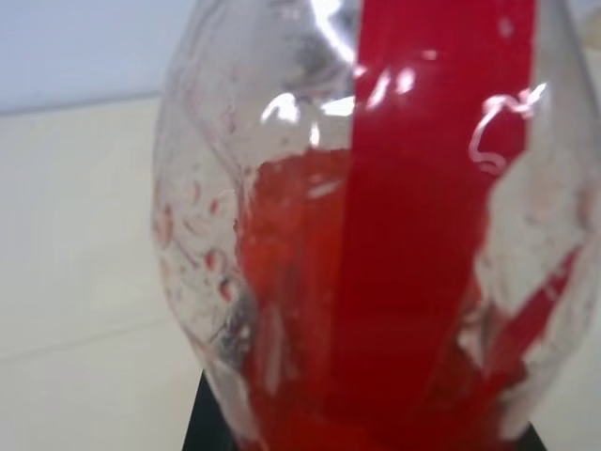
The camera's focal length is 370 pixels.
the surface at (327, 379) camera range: 4.5 inches.
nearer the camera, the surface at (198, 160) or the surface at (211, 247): The surface at (211, 247).
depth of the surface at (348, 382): 4.6 inches.
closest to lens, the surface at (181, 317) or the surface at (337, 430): The surface at (337, 430).
